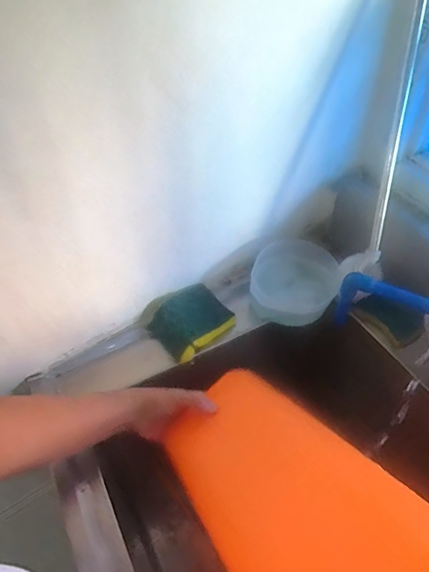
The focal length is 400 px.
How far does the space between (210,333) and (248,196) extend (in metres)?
0.23

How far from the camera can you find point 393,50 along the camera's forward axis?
1.982 feet

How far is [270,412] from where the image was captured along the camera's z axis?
483 millimetres

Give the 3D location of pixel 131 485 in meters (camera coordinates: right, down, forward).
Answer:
(-0.169, 0.404, 0.819)

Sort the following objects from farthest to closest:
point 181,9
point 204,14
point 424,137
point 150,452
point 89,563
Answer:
point 150,452 > point 424,137 > point 89,563 > point 204,14 > point 181,9

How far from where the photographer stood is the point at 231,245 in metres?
0.69

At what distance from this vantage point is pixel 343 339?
686mm

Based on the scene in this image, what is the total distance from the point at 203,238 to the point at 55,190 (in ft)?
0.82

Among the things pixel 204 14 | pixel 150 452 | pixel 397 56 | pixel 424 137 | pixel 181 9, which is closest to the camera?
pixel 181 9

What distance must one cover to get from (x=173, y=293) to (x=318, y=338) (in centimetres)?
25.9

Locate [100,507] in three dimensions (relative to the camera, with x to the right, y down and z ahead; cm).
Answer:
(-16.5, 31.9, 58.2)

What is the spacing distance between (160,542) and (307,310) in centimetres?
55.4

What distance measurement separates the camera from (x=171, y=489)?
819 millimetres

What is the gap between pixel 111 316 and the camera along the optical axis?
0.64m

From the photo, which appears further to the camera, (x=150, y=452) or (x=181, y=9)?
(x=150, y=452)

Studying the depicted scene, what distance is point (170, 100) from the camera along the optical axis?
442 millimetres

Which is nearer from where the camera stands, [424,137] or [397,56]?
[397,56]

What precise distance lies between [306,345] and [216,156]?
0.35m

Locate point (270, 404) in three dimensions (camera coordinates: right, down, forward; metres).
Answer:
(0.068, 0.143, 0.486)

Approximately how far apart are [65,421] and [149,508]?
46.2 cm

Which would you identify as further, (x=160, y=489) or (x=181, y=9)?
(x=160, y=489)

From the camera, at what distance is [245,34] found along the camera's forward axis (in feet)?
1.55

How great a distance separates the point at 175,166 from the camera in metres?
0.53
